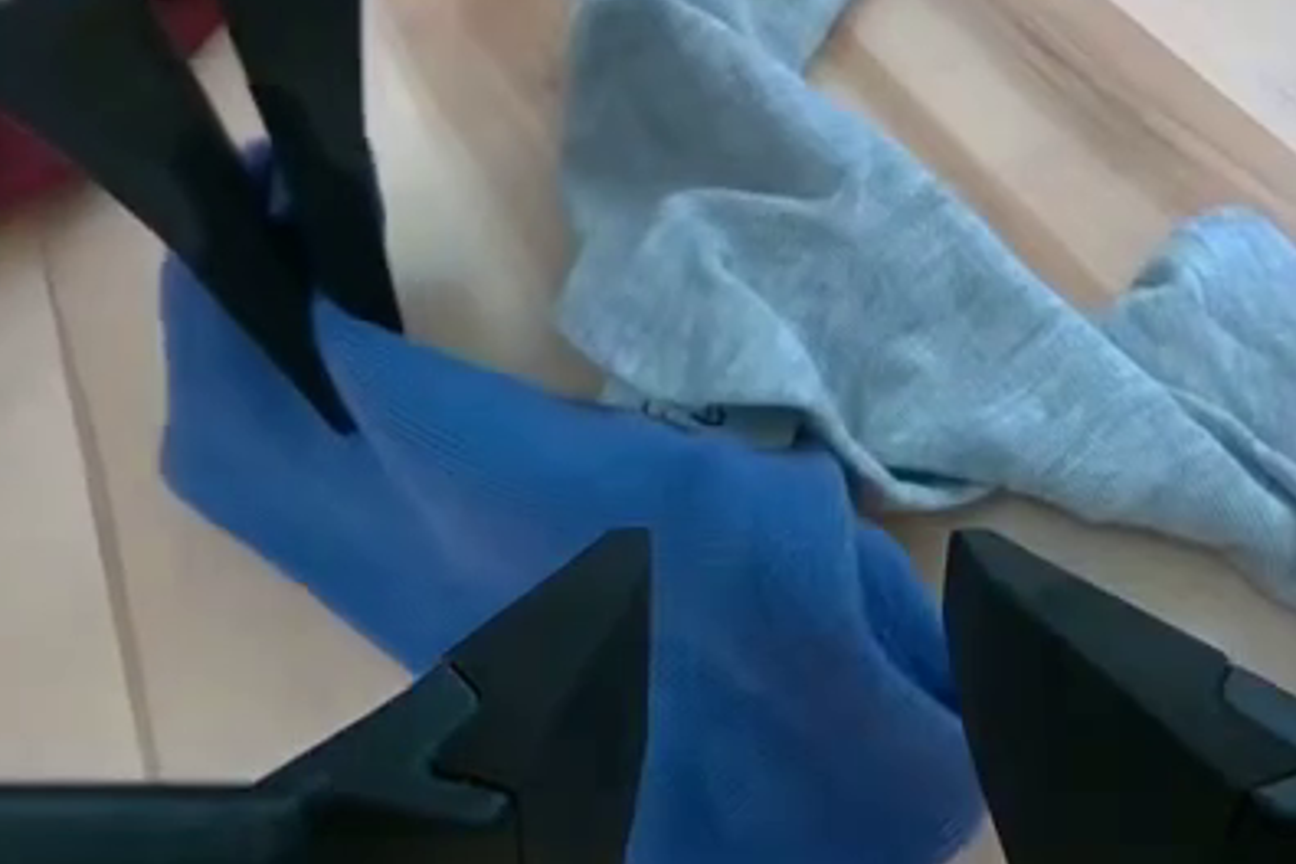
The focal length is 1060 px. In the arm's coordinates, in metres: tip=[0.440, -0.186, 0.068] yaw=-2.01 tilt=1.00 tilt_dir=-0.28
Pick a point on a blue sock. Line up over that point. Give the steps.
Blue sock: at (718, 633)
Going straight down, the gripper lands at: (840, 659)
Offset right in the picture ≈ -0.015 m
Offset up in the picture ≈ 0.005 m
Picture right, in the arm's axes = (cos(yaw), sin(yaw)) = (cos(-2.01), sin(-2.01)) = (-0.425, -0.905)
Picture up, in the arm's axes = (-sin(yaw), cos(yaw)) = (0.905, -0.425)
Move = offset right × picture right + offset up × picture up = -0.015 × (-0.425, -0.905) + 0.005 × (0.905, -0.425) = (0.011, 0.011) m
Goal = tip + move = (0.440, -0.186) + (0.011, 0.011) = (0.451, -0.175) m
Distance to move = √(0.011² + 0.011²) = 0.016 m
Lined up to begin with (within 0.02 m)? 0.016 < 0.02, so yes
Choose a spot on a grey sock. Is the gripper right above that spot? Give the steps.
Grey sock: at (967, 358)
Going straight down, the gripper lands at: (840, 659)
Offset right in the picture ≈ 0.022 m
Offset up in the picture ≈ 0.050 m
Picture right, in the arm's axes = (cos(yaw), sin(yaw)) = (cos(-2.01), sin(-2.01)) = (-0.425, -0.905)
Picture up, in the arm's axes = (-sin(yaw), cos(yaw)) = (0.905, -0.425)
Move = offset right × picture right + offset up × picture up = 0.022 × (-0.425, -0.905) + 0.050 × (0.905, -0.425) = (0.036, -0.041) m
Goal = tip + move = (0.440, -0.186) + (0.036, -0.041) = (0.476, -0.227) m
Distance to move = √(0.036² + (-0.041)²) = 0.055 m
Lined up (within 0.02 m)? 0.055 ≥ 0.02, so no
